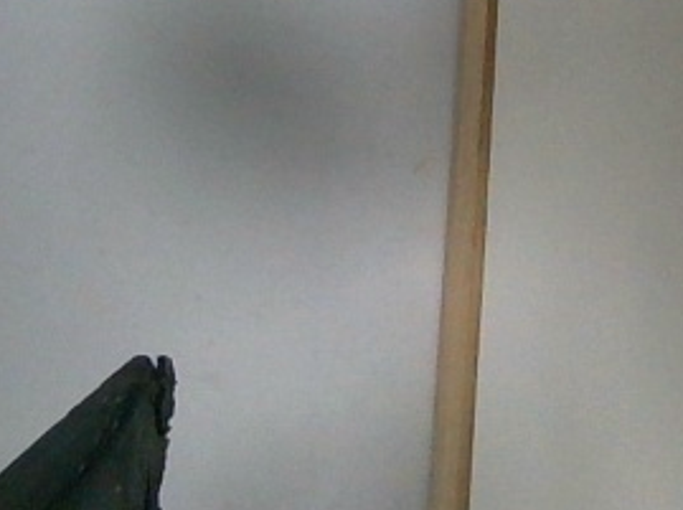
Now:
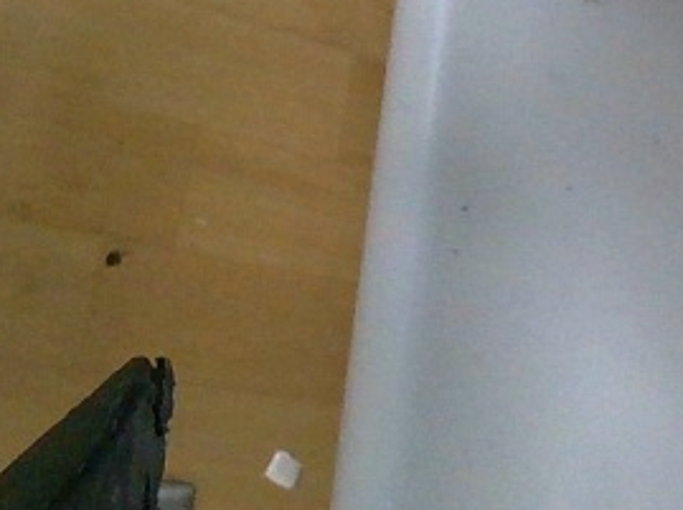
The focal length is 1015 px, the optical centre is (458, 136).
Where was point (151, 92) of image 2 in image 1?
out of view
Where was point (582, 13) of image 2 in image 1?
out of view
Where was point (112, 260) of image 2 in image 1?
out of view
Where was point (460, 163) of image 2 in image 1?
out of view
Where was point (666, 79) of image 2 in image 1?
out of view
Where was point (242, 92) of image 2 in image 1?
hidden
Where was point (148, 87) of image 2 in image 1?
out of view
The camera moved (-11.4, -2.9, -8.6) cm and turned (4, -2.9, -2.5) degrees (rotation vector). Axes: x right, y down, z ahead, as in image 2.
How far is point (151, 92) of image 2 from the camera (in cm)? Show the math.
In image 1: out of view, so can't triangulate
Depth ≈ 95.2 cm
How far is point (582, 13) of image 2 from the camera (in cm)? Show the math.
In image 1: out of view, so can't triangulate
Depth ≈ 29.5 cm
